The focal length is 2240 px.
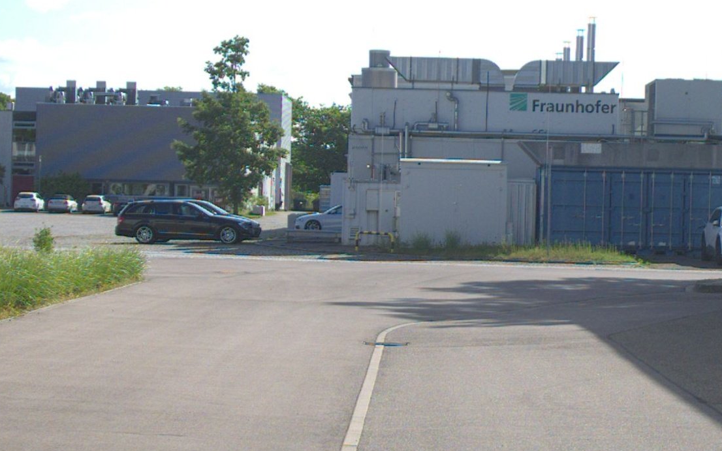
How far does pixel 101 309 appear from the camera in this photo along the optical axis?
27917mm

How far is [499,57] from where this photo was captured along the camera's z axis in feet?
236

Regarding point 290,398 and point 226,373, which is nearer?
point 290,398

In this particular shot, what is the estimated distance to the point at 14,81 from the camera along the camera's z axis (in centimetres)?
3730

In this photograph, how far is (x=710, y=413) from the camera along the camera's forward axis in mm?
16000

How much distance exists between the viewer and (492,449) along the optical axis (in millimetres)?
13778

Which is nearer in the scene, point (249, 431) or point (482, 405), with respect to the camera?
point (249, 431)

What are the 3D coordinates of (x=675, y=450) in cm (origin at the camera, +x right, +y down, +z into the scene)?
(191, 136, 1356)

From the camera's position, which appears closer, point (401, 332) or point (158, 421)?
point (158, 421)

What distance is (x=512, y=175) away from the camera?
6475cm

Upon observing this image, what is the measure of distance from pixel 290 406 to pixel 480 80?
61699 mm

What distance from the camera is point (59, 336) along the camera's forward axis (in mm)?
22834

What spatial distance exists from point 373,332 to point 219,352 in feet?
16.4

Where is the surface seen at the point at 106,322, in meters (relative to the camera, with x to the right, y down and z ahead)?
(-2.89, 1.10, 25.49)

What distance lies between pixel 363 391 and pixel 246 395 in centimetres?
114

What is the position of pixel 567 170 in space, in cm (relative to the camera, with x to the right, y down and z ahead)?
(603, -159, 6532)

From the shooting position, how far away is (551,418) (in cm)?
1580

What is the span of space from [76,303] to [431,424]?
13.8 meters

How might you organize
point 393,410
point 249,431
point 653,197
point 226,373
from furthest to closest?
point 653,197, point 226,373, point 393,410, point 249,431

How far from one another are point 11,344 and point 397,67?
54.6m

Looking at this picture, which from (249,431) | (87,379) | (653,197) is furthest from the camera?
(653,197)

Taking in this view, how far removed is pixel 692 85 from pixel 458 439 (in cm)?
5794

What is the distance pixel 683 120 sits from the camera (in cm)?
7090
